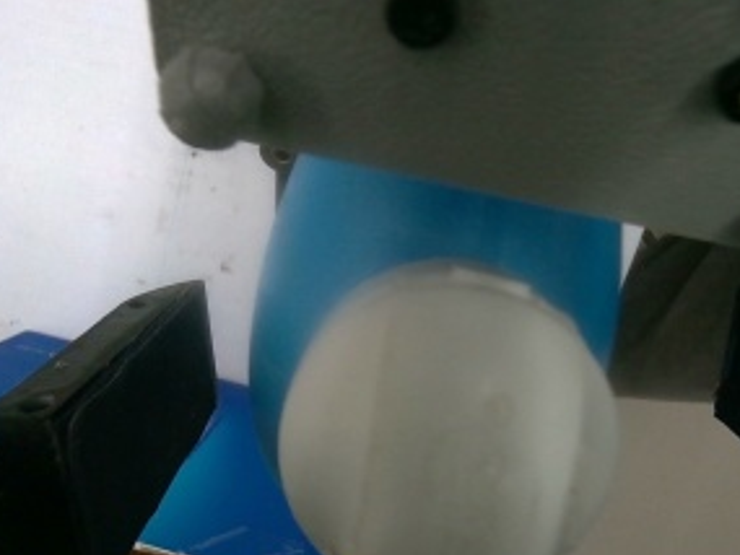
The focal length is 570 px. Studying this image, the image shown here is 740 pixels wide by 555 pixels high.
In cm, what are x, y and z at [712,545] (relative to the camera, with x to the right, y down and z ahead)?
(71.8, 56.3, 113.4)

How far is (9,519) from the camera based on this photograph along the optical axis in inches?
2.56

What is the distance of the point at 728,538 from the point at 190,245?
127.3 cm

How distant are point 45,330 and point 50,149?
12.5 centimetres

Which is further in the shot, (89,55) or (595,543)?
(595,543)

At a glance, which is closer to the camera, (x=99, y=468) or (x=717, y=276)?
(x=99, y=468)

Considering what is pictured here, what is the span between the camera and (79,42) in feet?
1.170

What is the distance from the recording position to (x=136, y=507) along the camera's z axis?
7.9 centimetres

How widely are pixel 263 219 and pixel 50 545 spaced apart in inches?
12.46

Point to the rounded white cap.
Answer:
[447, 416]

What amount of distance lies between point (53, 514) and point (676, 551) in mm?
1392

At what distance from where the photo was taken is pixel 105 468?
0.071 m

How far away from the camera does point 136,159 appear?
372 millimetres

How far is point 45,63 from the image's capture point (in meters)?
0.361

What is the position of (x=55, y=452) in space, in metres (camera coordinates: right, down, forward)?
(-0.034, 0.019, 0.064)

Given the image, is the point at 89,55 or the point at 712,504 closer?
the point at 89,55

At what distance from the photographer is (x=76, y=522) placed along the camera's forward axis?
0.067 metres

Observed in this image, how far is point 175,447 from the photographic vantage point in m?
0.090
